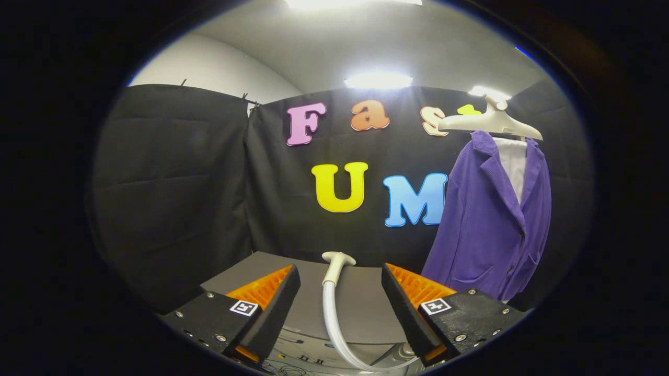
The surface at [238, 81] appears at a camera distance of 42 inches.
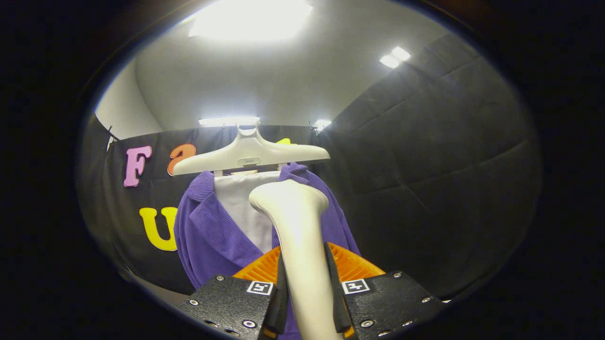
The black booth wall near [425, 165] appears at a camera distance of 17 inches.
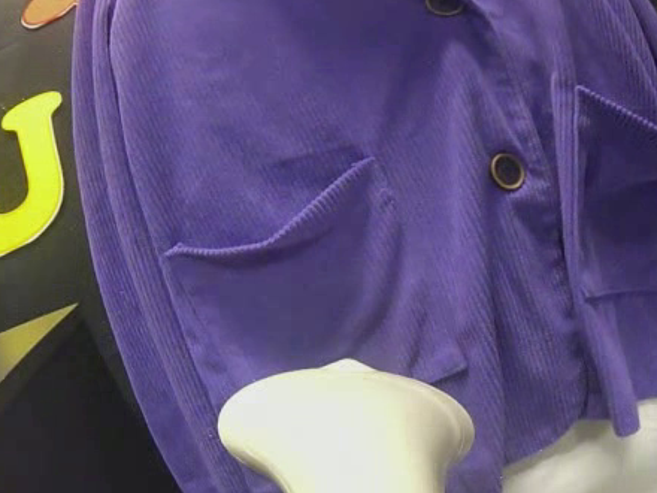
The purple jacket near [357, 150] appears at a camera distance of 10 inches.
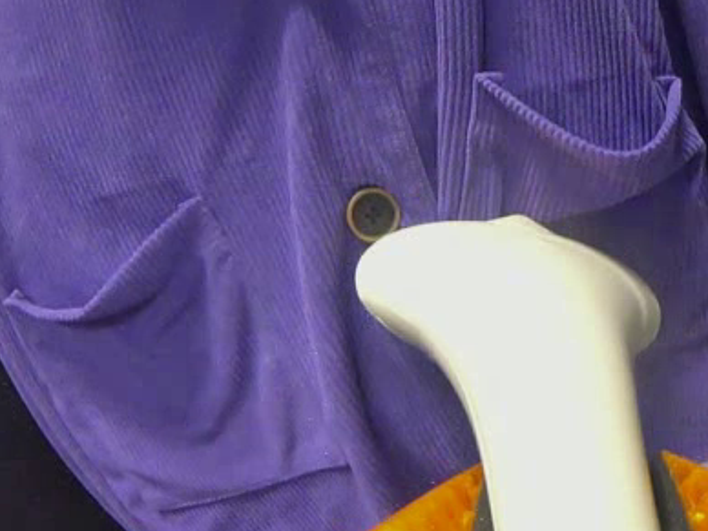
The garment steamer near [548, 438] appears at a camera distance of 5 inches.
